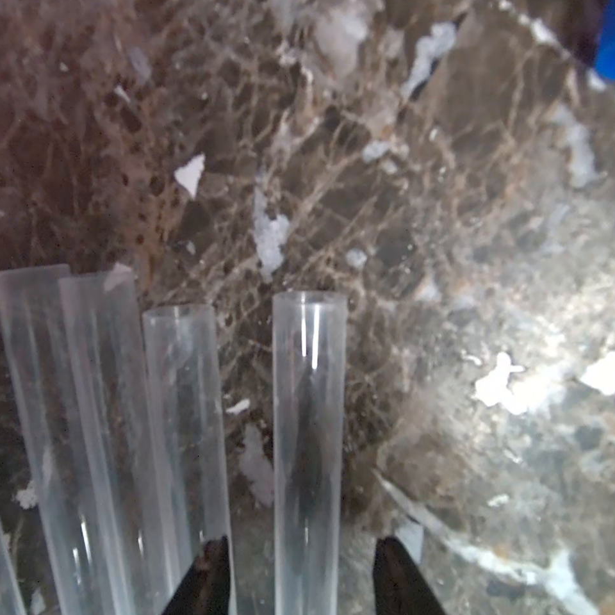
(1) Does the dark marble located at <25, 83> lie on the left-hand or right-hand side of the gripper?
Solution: Left
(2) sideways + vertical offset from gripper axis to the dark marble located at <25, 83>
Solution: Left: 6.0 centimeters / up: 8.8 centimeters
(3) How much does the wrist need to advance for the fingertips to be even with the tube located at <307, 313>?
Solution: 2.4 centimeters
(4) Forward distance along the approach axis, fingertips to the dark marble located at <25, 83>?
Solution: 4.5 centimeters
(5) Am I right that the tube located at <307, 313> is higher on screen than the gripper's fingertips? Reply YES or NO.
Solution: YES
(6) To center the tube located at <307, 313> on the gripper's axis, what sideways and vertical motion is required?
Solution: Right: 0.3 centimeters / up: 4.5 centimeters
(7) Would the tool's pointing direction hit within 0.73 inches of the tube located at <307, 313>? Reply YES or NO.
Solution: NO
